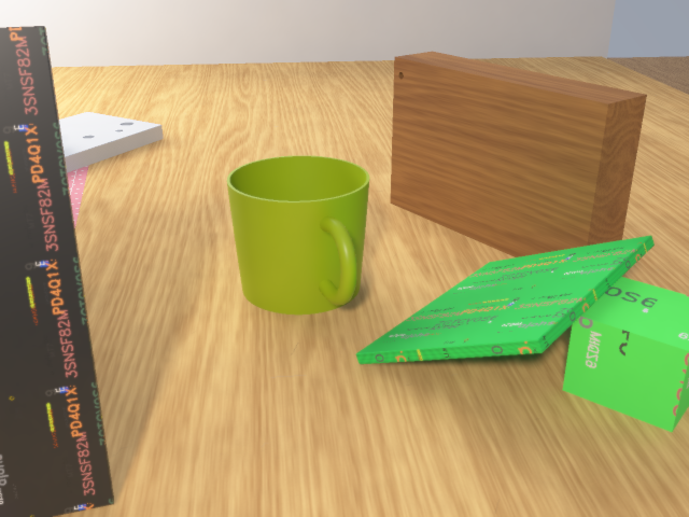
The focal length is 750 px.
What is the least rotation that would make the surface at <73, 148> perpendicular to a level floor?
88°
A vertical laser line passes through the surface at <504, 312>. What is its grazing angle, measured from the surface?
65°
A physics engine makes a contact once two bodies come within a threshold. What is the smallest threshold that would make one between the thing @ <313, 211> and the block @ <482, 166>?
4 inches
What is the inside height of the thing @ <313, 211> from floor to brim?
3 inches
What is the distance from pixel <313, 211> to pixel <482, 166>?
7 inches
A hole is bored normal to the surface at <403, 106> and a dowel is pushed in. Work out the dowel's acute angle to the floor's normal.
90°
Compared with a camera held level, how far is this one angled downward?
25°
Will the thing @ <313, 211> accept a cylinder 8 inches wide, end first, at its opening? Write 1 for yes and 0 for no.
0
